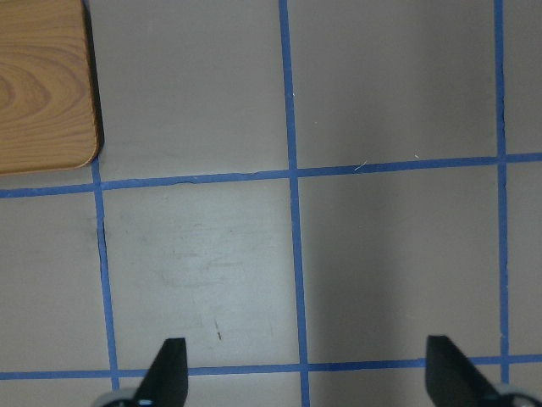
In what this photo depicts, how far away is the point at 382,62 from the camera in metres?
0.451

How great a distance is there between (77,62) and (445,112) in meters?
0.438

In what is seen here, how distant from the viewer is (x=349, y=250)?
469 millimetres

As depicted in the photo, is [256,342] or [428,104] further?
[256,342]

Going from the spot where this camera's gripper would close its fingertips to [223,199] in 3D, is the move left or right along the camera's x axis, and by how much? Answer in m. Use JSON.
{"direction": "left", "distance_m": 0.073}

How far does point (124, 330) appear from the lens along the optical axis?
493 millimetres

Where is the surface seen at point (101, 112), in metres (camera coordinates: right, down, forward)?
(-0.211, -0.110, 0.476)

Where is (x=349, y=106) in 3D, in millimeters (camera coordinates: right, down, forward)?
(87, -112, 457)

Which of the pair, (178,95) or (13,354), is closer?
(178,95)

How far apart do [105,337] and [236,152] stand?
0.940ft

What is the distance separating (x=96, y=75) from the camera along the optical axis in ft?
1.545

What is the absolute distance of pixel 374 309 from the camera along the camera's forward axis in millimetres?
473

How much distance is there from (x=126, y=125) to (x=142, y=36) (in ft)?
0.350

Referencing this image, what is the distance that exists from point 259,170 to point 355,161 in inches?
4.47

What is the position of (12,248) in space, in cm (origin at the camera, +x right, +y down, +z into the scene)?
(-33.2, 5.8, 49.3)

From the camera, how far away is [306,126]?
1.513 ft

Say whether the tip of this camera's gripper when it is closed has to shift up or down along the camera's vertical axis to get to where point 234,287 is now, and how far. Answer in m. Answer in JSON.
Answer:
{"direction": "down", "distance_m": 0.045}

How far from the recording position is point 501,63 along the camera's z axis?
44.3 centimetres

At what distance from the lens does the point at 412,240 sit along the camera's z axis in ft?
1.522

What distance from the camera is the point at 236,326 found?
48.4 cm

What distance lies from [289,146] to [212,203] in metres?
0.115

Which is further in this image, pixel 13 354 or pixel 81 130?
pixel 13 354

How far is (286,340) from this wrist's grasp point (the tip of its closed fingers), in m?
0.340

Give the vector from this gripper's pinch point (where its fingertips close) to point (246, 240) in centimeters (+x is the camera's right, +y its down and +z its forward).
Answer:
(-4.6, -1.3, 31.5)

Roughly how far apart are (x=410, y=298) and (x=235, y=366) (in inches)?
9.08
